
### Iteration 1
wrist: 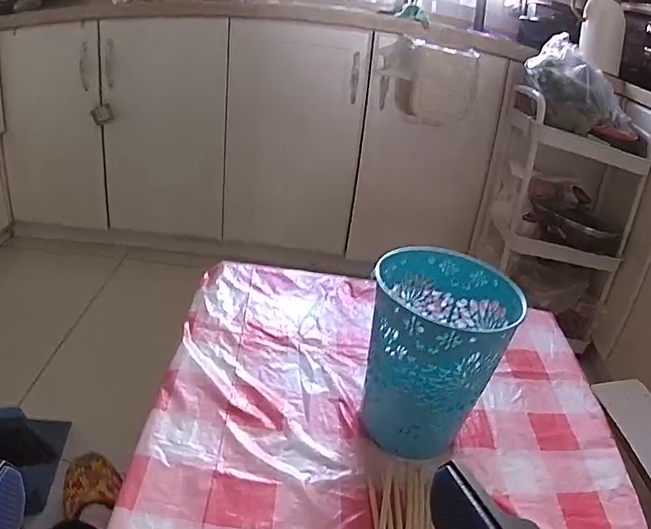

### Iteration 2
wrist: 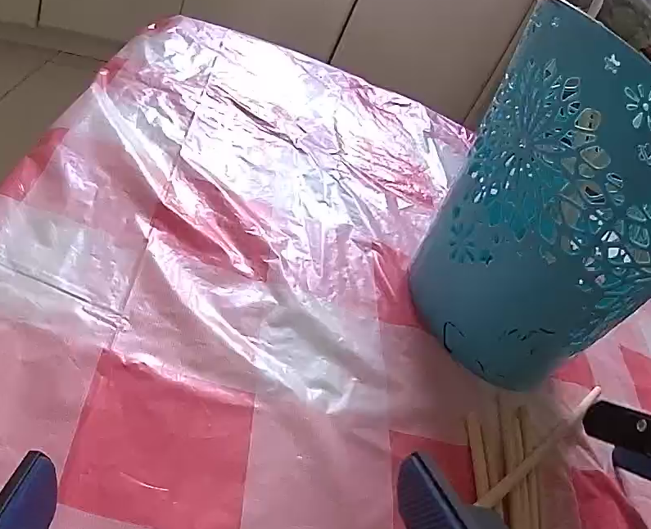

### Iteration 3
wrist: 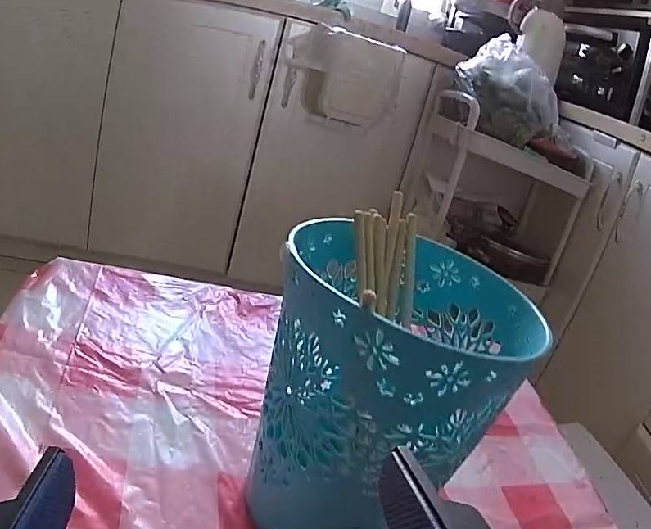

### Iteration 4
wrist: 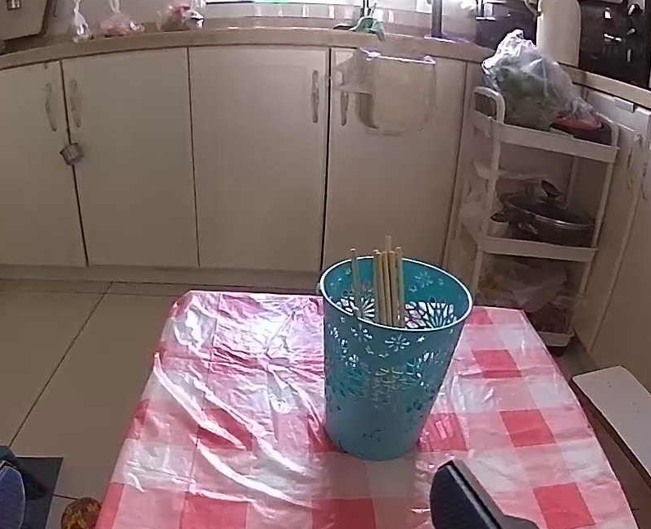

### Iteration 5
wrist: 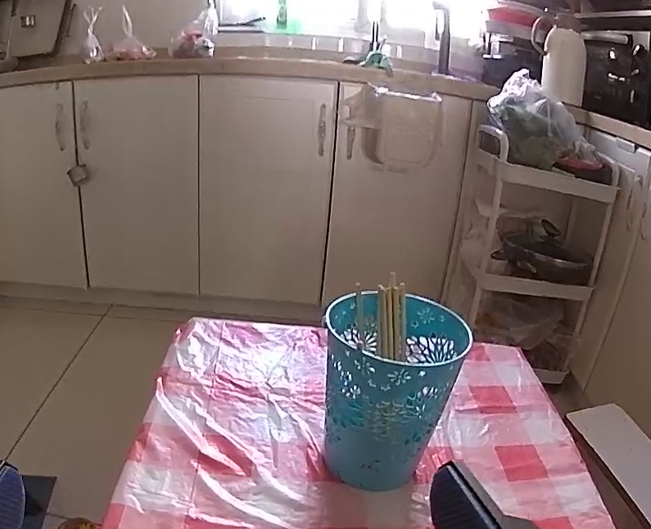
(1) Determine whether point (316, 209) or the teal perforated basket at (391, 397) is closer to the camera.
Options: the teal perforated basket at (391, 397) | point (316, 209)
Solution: the teal perforated basket at (391, 397)
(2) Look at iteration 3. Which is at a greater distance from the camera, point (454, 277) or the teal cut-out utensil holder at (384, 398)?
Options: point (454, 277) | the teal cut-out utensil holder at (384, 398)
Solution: point (454, 277)
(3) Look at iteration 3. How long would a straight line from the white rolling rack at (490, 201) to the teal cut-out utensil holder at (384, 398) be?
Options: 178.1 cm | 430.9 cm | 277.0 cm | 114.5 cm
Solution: 114.5 cm
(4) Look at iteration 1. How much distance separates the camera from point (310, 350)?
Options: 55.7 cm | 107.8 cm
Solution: 55.7 cm
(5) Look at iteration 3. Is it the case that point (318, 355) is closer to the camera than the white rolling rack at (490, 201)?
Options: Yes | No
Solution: Yes
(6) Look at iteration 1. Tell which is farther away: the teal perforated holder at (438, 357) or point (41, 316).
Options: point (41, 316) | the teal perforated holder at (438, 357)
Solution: point (41, 316)
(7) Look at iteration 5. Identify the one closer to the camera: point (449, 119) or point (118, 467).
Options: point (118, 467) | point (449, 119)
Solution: point (118, 467)
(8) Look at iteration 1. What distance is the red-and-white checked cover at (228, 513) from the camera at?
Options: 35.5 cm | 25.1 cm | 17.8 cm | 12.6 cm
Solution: 35.5 cm
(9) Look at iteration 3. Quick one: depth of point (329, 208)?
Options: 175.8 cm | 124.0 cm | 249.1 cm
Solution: 124.0 cm
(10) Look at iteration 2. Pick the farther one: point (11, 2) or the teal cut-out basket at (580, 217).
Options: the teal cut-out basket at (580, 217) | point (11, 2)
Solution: point (11, 2)
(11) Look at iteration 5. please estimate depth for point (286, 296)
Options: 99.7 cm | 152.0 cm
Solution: 152.0 cm
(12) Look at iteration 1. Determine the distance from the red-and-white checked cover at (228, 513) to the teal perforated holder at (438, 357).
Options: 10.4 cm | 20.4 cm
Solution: 20.4 cm
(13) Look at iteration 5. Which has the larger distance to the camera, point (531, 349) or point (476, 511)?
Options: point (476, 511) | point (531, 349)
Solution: point (531, 349)
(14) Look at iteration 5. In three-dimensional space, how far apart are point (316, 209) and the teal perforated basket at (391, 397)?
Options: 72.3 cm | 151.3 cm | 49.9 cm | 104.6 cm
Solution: 104.6 cm
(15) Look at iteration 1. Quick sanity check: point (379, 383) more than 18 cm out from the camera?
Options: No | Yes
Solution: Yes
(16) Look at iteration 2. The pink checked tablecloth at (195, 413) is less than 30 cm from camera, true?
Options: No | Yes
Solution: Yes
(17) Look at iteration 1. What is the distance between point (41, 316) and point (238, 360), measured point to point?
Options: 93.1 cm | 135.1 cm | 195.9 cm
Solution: 93.1 cm
